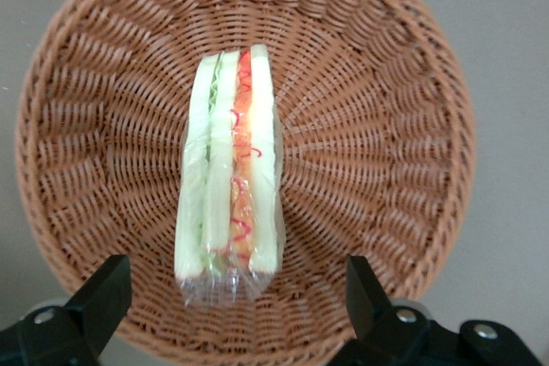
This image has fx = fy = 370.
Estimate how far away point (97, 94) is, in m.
0.263
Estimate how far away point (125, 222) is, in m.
0.278
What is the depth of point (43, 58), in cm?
22.9
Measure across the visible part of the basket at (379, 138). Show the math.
Actual size ≈ 29.0 cm
Edges: (16, 143), (474, 143)
Size in the image = 474 − 16 = 458 px
